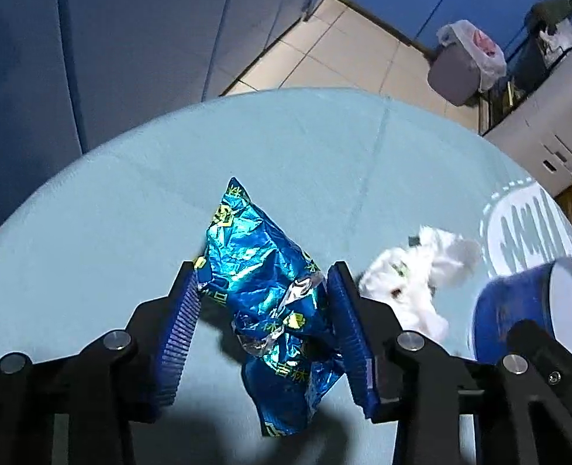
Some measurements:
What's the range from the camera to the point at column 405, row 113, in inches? 9.3
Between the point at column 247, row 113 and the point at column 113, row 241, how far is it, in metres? 0.098
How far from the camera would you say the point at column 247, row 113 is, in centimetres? 18.5
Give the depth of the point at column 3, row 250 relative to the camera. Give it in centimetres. 11.4
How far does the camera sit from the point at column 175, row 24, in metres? 0.442
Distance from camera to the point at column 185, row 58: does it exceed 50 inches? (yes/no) No.
